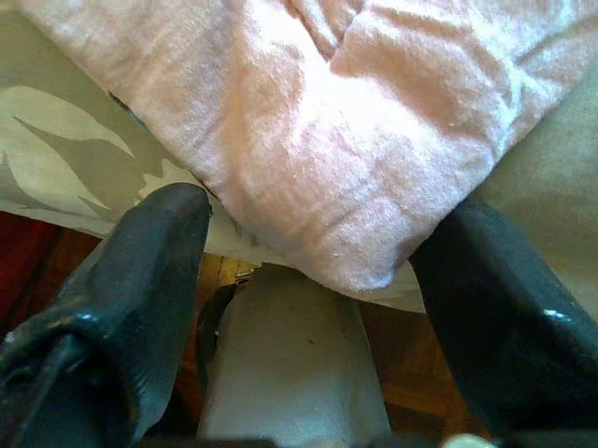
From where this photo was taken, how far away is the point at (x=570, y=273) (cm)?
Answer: 9.6cm
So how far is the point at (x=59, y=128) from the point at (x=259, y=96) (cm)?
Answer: 8.1cm
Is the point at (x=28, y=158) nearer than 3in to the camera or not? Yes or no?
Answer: no
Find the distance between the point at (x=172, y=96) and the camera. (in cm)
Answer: 8.2cm
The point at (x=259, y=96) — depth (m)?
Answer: 0.078m
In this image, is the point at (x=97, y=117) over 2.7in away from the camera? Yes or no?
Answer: yes
